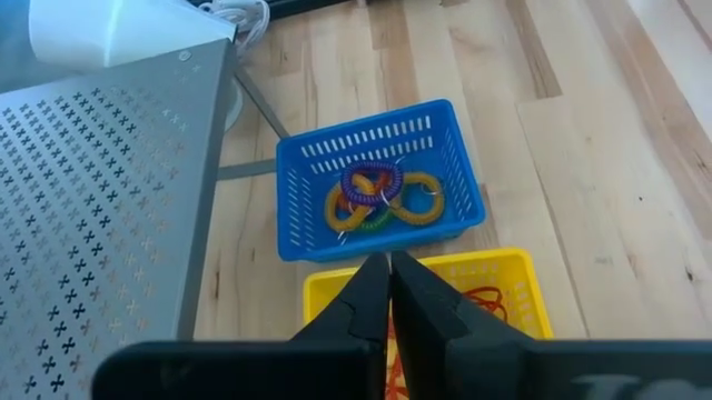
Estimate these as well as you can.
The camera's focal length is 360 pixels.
* **blue basket position in the image:** <445, 128>
* **the spot at pixel <237, 161> range from camera:** 401 mm
* **farther from viewpoint the spot at pixel <398, 279> vs the spot at pixel <386, 142>:** the spot at pixel <386, 142>
